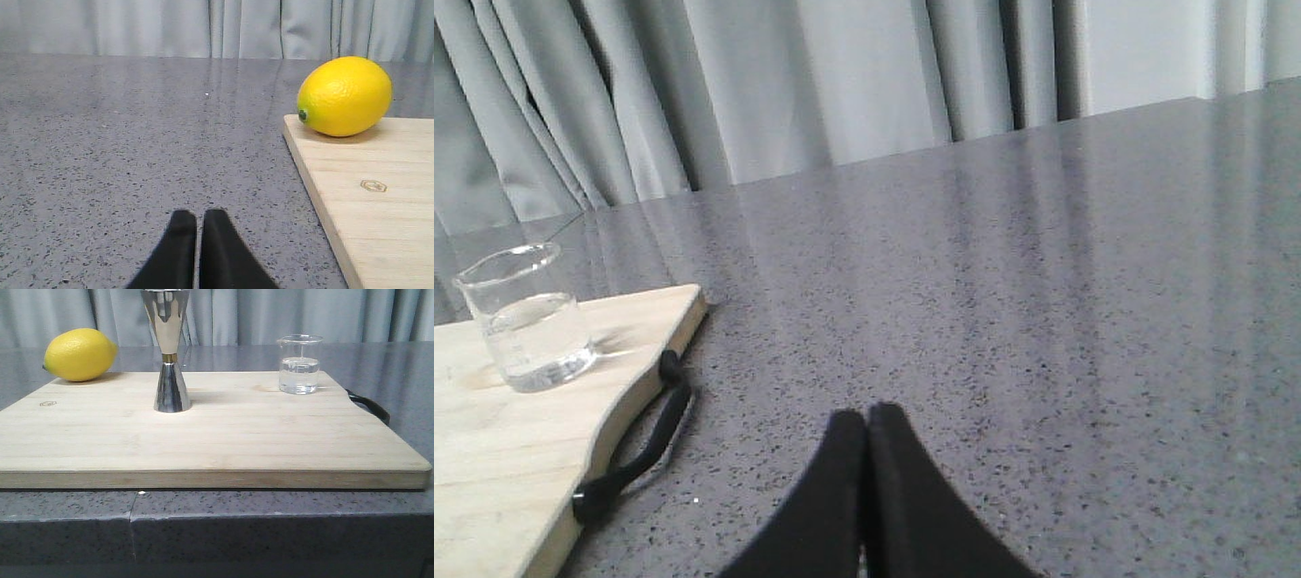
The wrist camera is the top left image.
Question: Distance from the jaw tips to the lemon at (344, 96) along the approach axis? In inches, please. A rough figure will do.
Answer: About 9 in.

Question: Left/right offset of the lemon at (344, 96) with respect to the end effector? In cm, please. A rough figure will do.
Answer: Best guess: 12 cm to the right.

